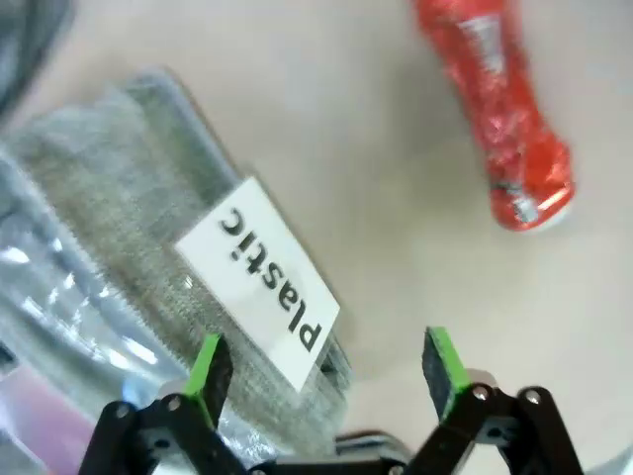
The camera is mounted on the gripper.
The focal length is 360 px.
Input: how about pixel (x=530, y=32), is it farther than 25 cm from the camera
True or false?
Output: False
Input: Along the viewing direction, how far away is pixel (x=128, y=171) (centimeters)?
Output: 13.8 cm
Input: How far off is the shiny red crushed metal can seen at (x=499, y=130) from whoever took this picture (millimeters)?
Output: 142 mm
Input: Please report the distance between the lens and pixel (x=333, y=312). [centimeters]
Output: 24.1 cm
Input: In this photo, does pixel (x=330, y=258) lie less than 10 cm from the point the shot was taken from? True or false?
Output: False
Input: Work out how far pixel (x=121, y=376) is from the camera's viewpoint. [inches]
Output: 11.5 in
